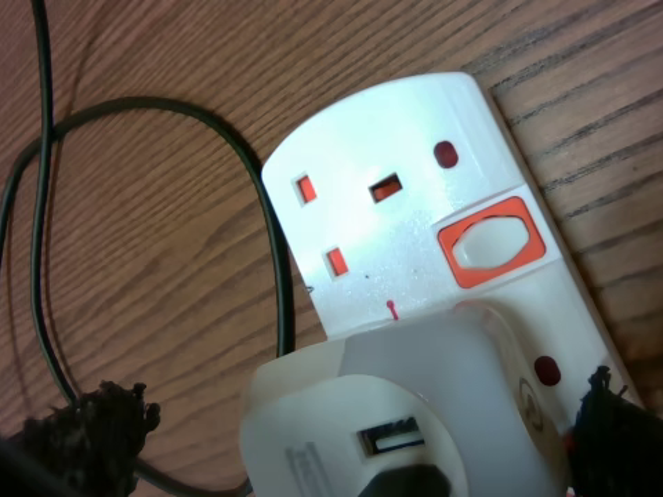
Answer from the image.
The alignment correction needed for the white adapter at column 442, row 381 in the end effector's frame is 1.4 cm to the right and 1.8 cm up.
